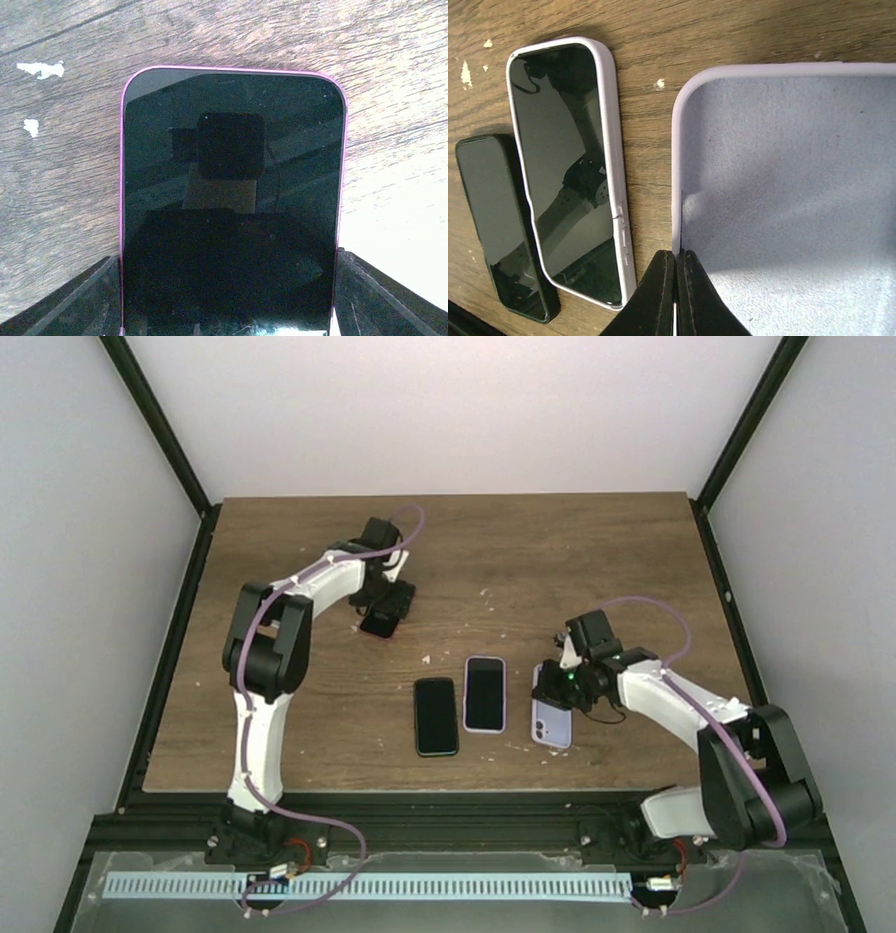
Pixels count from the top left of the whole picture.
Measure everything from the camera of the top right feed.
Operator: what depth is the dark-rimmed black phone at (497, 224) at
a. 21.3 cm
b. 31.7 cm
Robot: a
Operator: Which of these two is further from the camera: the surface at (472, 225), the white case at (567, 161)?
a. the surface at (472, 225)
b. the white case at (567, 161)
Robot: a
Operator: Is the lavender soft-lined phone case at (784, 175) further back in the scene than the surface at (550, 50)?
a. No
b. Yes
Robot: a
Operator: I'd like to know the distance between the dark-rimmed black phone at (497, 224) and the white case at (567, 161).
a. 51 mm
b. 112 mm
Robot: b
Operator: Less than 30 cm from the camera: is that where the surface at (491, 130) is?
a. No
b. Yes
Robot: b
